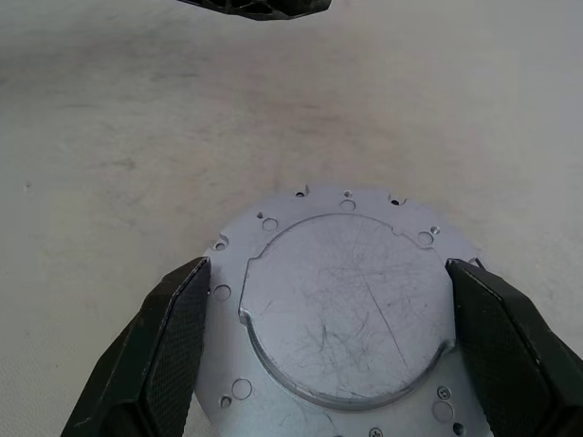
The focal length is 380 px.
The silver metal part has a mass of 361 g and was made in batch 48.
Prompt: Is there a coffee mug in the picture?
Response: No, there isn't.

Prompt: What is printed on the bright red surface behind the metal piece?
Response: The surface isn't red but a pale, greyish off-white, and no printing can be seen on it.

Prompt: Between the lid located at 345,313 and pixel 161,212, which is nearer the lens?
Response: the lid located at 345,313

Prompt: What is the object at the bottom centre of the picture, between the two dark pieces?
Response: It is a silver metal part with a raised round face and small holes around its edge.

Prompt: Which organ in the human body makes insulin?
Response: The pancreas

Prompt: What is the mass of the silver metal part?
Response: The silver metal part has a mass of 361 g.

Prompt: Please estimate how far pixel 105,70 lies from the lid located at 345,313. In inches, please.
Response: 8.5 inches

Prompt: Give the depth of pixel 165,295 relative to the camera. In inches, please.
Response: 3.1 inches

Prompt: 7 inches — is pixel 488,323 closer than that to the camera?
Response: yes

